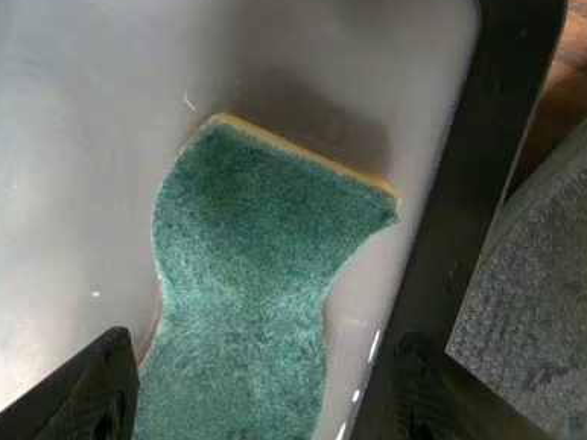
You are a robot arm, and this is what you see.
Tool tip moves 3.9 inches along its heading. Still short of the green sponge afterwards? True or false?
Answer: false
